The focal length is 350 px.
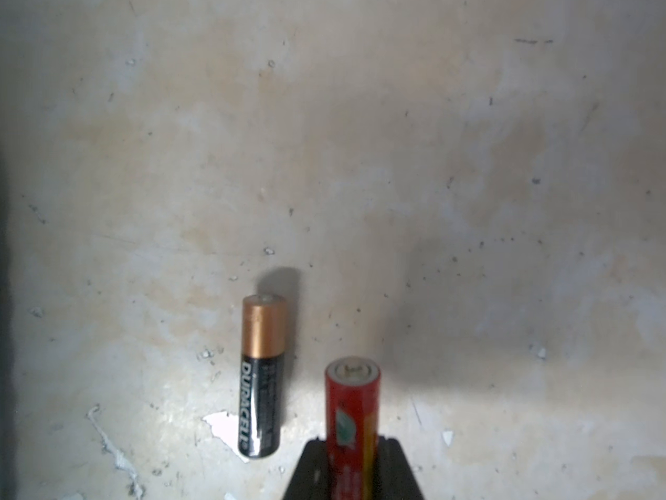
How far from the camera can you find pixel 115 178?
0.115 metres

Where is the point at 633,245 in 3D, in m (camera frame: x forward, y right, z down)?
(0.120, 0.102, -0.001)

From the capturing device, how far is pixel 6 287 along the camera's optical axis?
117 millimetres

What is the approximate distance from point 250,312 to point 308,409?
0.041m

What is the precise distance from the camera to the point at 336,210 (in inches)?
4.62

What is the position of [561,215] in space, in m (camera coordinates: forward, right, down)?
(0.118, 0.077, -0.011)

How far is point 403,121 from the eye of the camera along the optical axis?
11.5cm

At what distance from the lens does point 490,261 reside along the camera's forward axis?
119mm

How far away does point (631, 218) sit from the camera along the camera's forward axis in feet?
0.390

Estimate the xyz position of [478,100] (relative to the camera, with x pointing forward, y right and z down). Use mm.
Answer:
(115, 47, -45)

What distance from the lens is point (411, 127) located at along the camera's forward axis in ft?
0.378

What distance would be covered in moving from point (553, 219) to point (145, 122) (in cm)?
13.7

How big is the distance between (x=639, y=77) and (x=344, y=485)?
0.145 meters

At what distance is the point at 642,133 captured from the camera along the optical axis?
117mm

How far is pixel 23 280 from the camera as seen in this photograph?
11.8 cm

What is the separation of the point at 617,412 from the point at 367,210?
0.113 meters

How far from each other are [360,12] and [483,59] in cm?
4.1

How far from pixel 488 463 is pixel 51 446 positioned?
0.156 metres
